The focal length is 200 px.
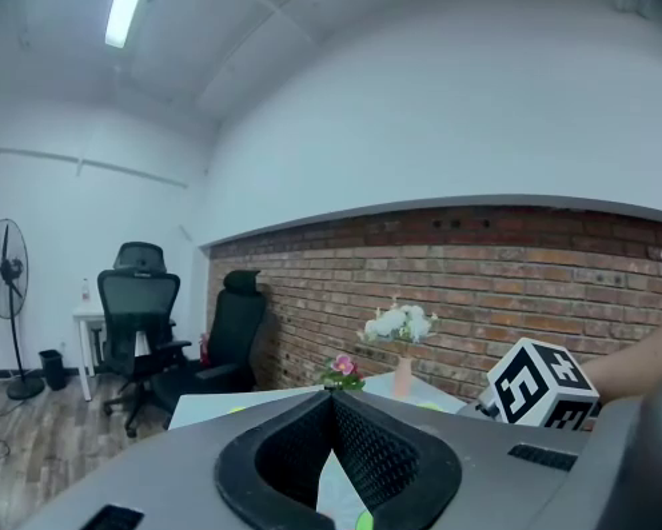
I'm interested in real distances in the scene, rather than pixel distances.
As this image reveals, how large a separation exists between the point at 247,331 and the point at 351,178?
3.370ft

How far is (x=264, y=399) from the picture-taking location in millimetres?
484

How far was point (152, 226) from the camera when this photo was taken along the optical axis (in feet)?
5.839

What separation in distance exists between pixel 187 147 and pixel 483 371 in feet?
10.777

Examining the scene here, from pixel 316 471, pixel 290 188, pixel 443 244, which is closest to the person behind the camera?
pixel 316 471

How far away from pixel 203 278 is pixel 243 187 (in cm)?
125.6

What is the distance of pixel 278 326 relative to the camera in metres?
1.290

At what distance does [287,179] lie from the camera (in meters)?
1.189

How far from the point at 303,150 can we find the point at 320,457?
1.332m

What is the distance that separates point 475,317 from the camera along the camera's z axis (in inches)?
25.40

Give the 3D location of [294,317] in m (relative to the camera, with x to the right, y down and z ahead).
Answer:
(-0.227, 0.319, 1.207)

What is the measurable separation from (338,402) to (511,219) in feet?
2.903

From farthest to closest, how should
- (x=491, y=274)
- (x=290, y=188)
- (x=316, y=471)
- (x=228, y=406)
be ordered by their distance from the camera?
(x=290, y=188)
(x=491, y=274)
(x=228, y=406)
(x=316, y=471)

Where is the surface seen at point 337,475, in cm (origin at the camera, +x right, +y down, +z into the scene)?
(1.2, 37.1, 24.6)

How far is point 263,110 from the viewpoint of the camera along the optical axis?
1582 millimetres

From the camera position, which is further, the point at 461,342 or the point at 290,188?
the point at 290,188

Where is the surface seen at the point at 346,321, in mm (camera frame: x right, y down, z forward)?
(78, 280, 983)

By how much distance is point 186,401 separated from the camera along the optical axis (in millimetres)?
403

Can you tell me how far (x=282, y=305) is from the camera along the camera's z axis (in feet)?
4.239

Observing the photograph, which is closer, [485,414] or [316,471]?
[316,471]

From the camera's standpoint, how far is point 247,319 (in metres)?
1.169

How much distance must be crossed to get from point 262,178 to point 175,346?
1299 millimetres

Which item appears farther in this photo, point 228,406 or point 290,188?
point 290,188
